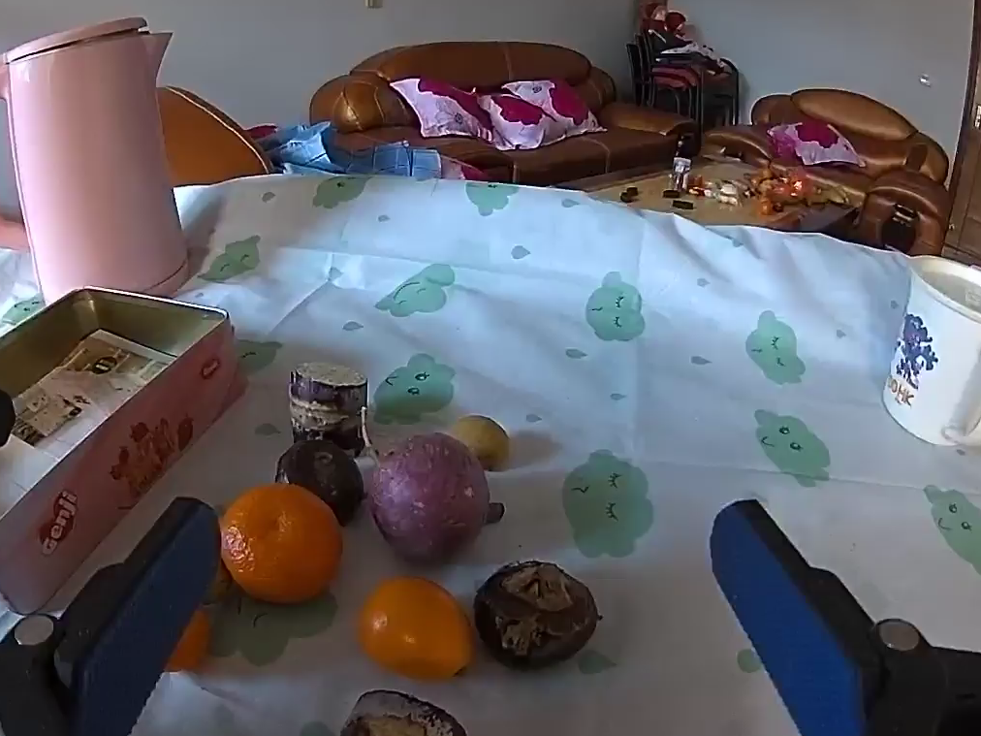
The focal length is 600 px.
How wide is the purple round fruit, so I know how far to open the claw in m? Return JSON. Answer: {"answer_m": 0.046}
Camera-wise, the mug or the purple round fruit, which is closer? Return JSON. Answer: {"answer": "purple round fruit"}
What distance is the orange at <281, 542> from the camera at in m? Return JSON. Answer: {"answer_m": 0.198}
